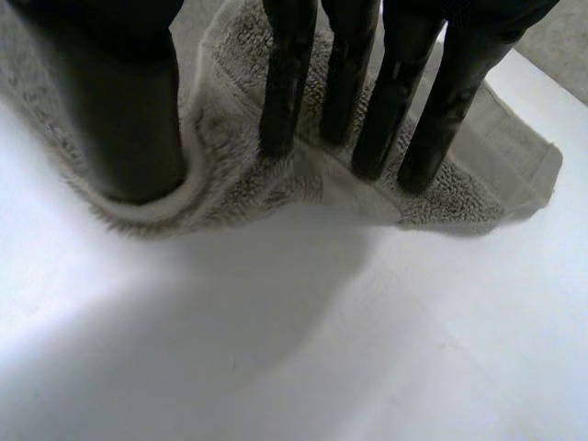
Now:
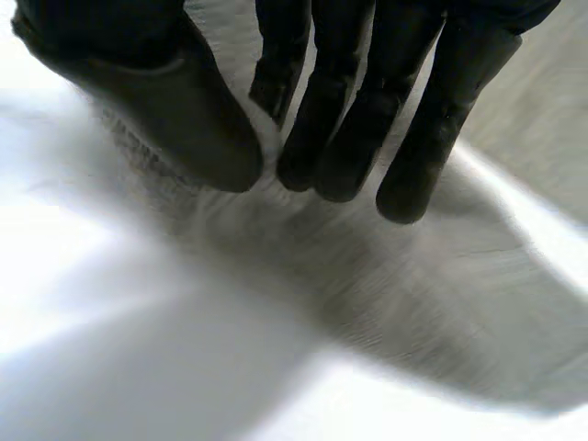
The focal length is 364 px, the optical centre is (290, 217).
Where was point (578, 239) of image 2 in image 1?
[539, 92]
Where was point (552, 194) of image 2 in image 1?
[529, 46]
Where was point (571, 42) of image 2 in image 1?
out of view
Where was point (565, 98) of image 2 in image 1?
out of view
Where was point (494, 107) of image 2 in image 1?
out of view
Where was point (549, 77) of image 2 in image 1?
out of view
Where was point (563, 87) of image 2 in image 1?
out of view
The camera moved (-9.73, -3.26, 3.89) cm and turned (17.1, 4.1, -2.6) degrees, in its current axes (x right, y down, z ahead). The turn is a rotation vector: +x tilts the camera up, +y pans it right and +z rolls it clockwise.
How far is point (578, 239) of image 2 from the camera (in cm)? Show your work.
Match in image 1: (539, 92)
Lens distortion: small
Without the rotation = (539, 92) rotated by (-17.1, -4.1, 2.6) degrees = (494, 218)
Parallax in x = 494 - 578 = -84 px
Pixels from centre = 494 - 290 = 204 px
Depth = (focal length · move right - pixels from centre · move ahead) / parallax = (364 · (-9.73) - 204 · 3.89) / (-84) = (-3541.72 - 793.56) / (-84) = -4335.28 / (-84) = 51.6 cm
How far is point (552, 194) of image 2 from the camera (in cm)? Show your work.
Match in image 1: (529, 46)
Lens distortion: small
Without the rotation = (529, 46) rotated by (-17.1, -4.1, 2.6) degrees = (480, 178)
Parallax in x = 480 - 552 = -72 px
Pixels from centre = 480 - 290 = 190 px
Depth = (focal length · move right - pixels from centre · move ahead) / parallax = (364 · (-9.73) - 190 · 3.89) / (-72) = (-3541.72 - 739.1) / (-72) = -4280.82 / (-72) = 59.5 cm
